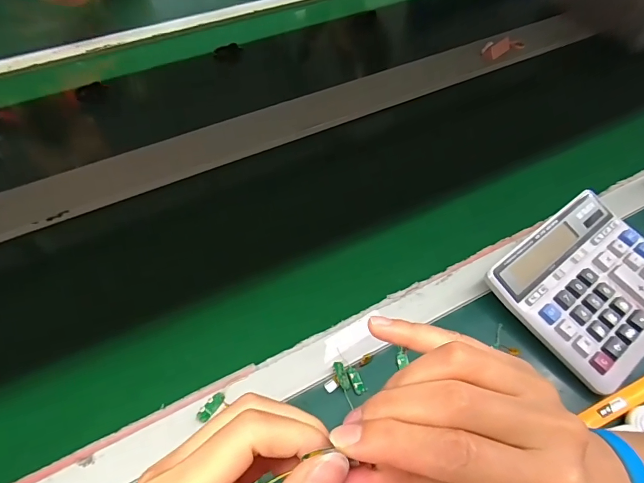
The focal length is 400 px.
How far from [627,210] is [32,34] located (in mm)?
1096

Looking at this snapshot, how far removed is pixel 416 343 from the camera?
0.606 feet

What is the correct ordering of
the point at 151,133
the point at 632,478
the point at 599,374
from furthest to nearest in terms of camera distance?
the point at 151,133 > the point at 599,374 > the point at 632,478

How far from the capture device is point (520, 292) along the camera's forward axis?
1.318 ft

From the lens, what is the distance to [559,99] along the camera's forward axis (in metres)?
0.814

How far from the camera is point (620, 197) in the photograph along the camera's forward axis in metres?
0.509

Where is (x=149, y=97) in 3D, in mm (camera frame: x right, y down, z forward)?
(-402, -338, 981)

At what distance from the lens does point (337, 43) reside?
1.222 metres

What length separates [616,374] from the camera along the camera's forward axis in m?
0.357

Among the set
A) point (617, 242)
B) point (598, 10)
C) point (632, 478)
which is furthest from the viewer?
point (598, 10)

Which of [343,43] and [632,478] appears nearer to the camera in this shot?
[632,478]

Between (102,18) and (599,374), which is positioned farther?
(102,18)

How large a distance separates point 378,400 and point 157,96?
39.83 inches

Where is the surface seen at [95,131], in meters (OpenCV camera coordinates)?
(-0.540, -0.263, 1.011)

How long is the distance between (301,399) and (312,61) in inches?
43.14

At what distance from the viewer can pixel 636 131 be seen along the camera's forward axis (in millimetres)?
624

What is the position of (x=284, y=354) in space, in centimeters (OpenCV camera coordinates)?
(-3.7, 11.7, 42.1)

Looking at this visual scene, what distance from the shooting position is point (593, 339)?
0.376m

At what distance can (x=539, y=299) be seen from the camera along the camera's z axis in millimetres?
396

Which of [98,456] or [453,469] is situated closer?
[453,469]

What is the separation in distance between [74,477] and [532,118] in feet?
3.305

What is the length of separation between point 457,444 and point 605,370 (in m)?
0.309

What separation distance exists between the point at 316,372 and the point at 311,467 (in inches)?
9.85
